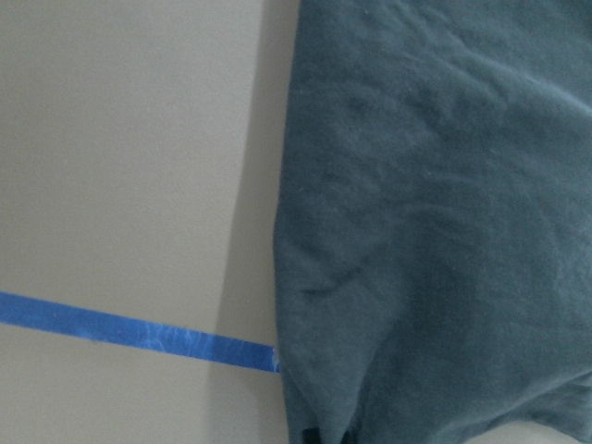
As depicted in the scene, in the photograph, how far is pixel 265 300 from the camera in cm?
17.3

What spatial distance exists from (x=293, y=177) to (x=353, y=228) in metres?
0.034

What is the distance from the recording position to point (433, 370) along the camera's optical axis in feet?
0.629

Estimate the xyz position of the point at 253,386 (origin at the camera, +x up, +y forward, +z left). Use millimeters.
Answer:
(-64, 171, 17)

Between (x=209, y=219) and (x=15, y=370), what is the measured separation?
0.270 ft

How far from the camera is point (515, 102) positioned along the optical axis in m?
0.207

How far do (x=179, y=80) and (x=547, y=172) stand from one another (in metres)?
0.181

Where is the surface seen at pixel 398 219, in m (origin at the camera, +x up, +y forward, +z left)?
(0.002, 0.190, -0.045)

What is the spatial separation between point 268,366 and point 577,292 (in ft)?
0.542

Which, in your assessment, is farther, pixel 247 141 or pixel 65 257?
pixel 247 141

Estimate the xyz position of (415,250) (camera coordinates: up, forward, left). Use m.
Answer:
(-0.012, 0.193, -0.054)

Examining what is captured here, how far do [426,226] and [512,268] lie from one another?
0.052 metres

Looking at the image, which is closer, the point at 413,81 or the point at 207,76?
the point at 207,76

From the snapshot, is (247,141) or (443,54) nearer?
(247,141)

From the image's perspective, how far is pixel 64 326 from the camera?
0.149 m

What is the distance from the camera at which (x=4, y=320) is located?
142 mm

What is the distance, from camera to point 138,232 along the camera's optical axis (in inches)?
6.15

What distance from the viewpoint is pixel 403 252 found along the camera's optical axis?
19.2 cm

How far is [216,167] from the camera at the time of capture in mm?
165

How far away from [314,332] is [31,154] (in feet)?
0.395

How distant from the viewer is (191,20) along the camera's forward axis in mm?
161
